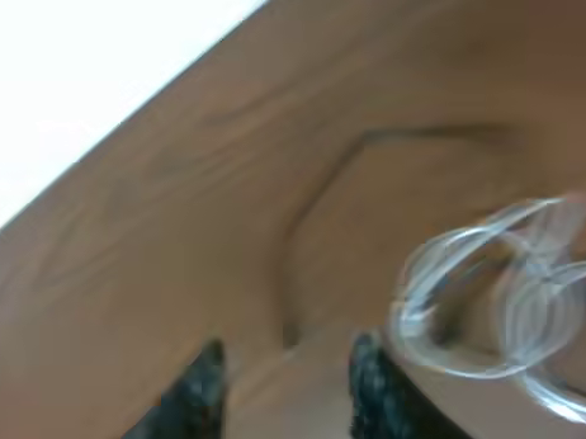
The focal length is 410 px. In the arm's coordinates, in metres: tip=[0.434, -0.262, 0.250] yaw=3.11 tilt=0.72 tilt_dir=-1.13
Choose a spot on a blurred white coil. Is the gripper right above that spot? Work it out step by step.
Blurred white coil: at (524, 316)
Spot straight below the gripper: (401, 330)
Gap right in the picture ≈ 0.087 m
Gap up in the picture ≈ 0.011 m
Picture right, in the arm's axes = (cos(yaw), sin(yaw)) = (cos(3.11), sin(3.11)) = (-1.000, 0.032)
Picture up, in the arm's axes = (-sin(yaw), cos(yaw)) = (-0.032, -1.000)
Move = gap right × picture right + gap up × picture up = 0.087 × (-1.000, 0.032) + 0.011 × (-0.032, -1.000) = (-0.087, -0.008) m
Target = tip + move = (0.434, -0.262) + (-0.087, -0.008) = (0.347, -0.270) m
Distance to move = √((-0.087)² + (-0.008)²) = 0.087 m
Lined up (within 0.02 m)? 0.087 ≥ 0.02, so no
